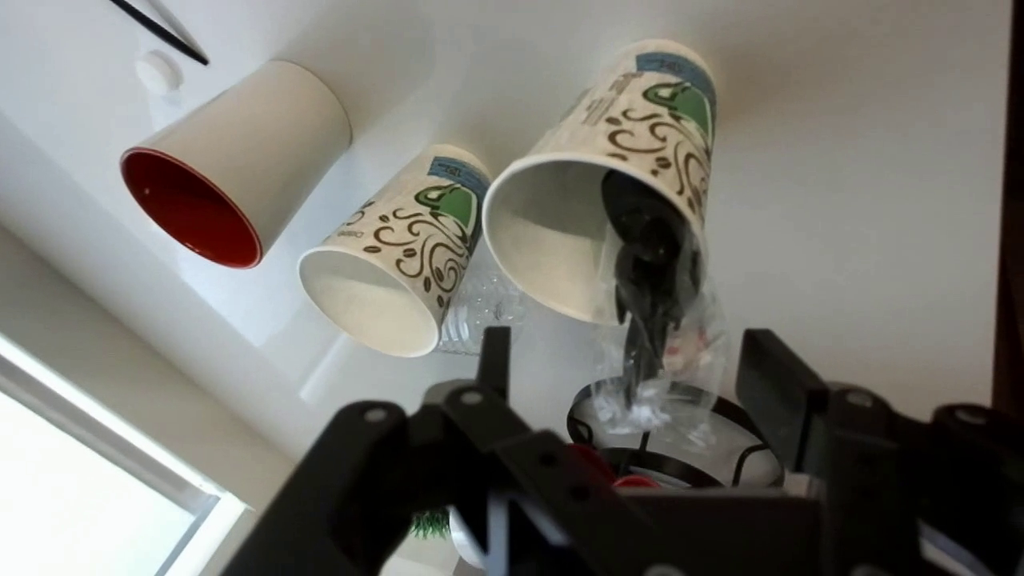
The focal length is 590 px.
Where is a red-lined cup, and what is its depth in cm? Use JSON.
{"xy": [241, 161], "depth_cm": 31.3}
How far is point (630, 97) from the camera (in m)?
0.228
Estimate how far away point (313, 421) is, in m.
0.861
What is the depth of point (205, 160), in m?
0.300
